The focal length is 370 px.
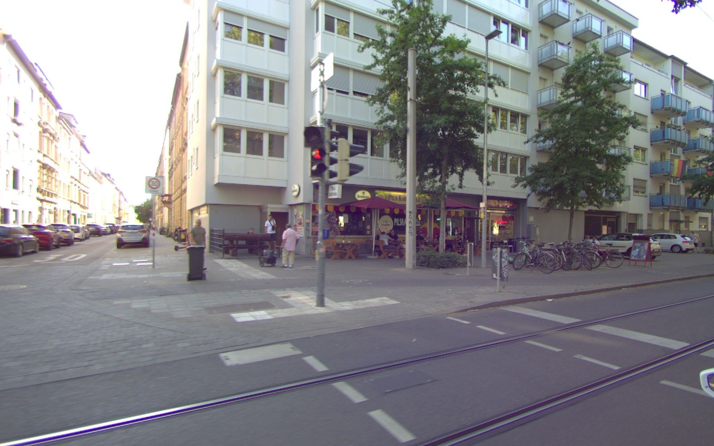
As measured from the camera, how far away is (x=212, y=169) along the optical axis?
61.7 ft

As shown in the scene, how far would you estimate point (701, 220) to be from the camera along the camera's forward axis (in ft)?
129

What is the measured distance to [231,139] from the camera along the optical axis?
1826cm

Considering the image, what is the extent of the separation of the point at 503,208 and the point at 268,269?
18.2 m

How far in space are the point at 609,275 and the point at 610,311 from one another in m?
5.80

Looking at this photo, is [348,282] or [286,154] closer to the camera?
[348,282]

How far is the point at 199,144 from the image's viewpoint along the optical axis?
2001 centimetres

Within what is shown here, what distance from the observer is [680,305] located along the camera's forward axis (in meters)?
7.57

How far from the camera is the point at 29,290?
8232 millimetres

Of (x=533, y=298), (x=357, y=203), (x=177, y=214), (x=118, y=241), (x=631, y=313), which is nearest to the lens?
(x=631, y=313)

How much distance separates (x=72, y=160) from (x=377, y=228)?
56085 millimetres

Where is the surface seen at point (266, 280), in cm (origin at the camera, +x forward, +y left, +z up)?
(964, 235, -145)

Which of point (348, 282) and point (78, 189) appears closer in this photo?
point (348, 282)

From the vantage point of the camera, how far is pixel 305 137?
22.8ft

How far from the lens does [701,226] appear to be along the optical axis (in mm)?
39243

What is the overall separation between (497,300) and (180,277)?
814cm

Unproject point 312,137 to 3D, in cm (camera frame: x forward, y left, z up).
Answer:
(680, 81, 151)

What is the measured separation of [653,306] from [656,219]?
34.4 meters

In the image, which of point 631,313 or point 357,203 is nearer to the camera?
point 631,313

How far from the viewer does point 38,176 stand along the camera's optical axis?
37956 millimetres

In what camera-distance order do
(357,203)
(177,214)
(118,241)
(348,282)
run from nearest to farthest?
(348,282) < (357,203) < (118,241) < (177,214)

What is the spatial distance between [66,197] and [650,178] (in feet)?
226

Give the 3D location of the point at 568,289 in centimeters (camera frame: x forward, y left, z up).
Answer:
(917, -530, -159)
